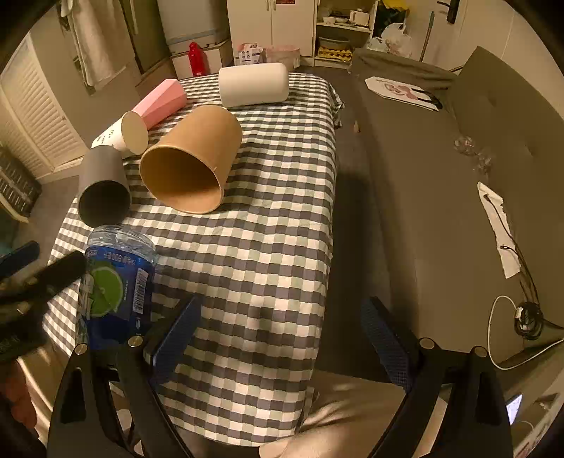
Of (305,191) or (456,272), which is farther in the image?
(456,272)

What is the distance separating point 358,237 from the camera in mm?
774

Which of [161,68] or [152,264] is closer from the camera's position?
[152,264]

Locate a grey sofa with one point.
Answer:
[440,197]

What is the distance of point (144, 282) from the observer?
5.99 inches

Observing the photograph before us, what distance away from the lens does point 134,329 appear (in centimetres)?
13.1

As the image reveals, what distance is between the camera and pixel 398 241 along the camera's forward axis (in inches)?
18.67

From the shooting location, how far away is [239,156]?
242 millimetres

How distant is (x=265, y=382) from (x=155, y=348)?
0.358 ft

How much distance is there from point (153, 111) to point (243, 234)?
272mm

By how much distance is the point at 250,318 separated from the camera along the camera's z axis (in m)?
0.164

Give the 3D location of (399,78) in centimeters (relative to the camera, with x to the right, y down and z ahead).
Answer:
(56.7, -76.7, 72.9)

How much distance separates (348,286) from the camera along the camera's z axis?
697 millimetres

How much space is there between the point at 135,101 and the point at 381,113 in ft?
5.139

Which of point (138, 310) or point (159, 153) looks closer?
point (138, 310)

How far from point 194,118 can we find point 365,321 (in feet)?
0.689

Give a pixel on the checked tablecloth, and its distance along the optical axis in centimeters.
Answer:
(267, 225), 20.0 centimeters

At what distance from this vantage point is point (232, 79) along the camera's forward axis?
246 millimetres

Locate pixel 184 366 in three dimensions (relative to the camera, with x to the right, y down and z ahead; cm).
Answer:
(-8.1, 10.8, 14.5)
